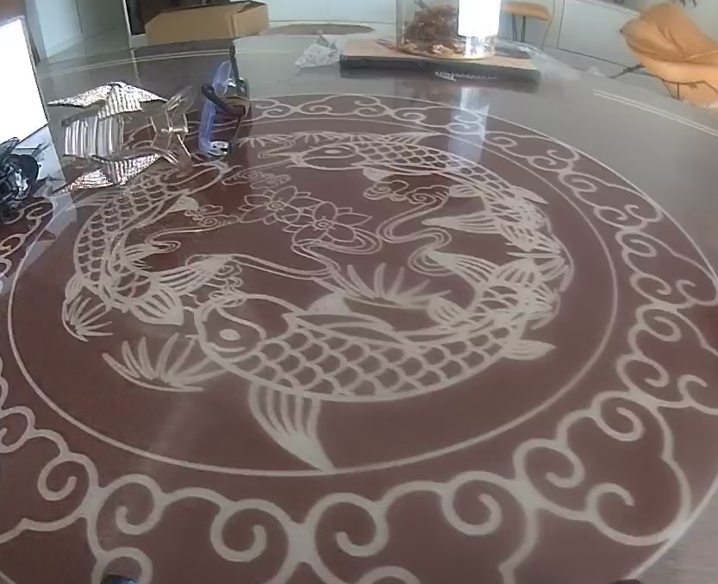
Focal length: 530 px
- lens-to-spot at pixel (91, 496) distance: 12.3 cm
- lens-to-spot at pixel (291, 392) distance: 14.9 cm
- nearer of the spot at pixel (508, 583) and the spot at pixel (307, 170): the spot at pixel (508, 583)
- which farther the spot at pixel (689, 219) vs the spot at pixel (231, 408): the spot at pixel (689, 219)
